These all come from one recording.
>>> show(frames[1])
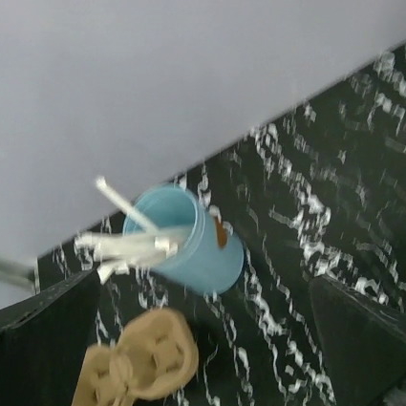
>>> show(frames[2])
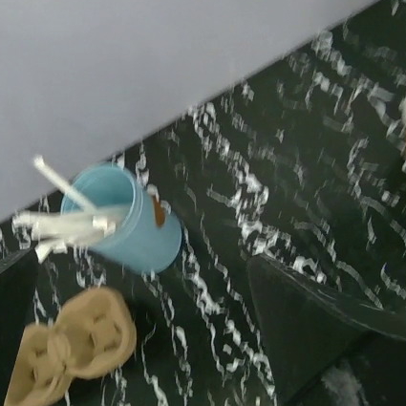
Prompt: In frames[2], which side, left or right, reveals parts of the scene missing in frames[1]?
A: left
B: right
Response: B

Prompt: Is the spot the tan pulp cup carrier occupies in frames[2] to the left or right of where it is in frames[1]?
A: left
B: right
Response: A

